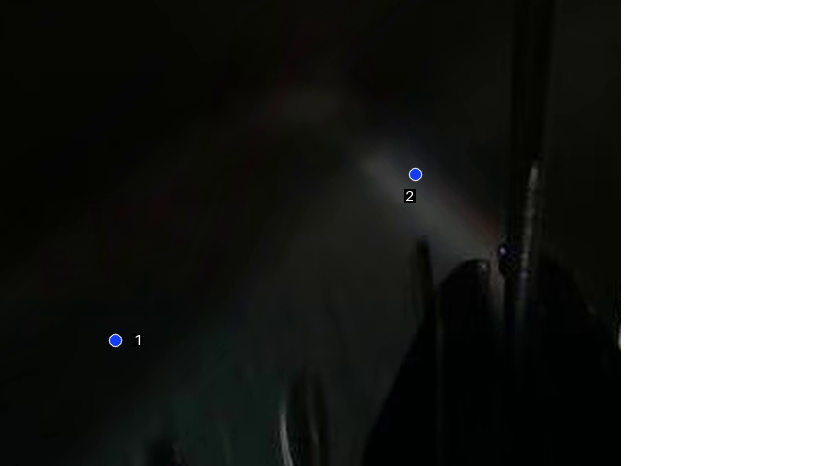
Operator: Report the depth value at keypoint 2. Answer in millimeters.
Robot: 327 mm.
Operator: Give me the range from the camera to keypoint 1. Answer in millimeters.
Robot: 279 mm.
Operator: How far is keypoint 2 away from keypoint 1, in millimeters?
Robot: 127 mm.
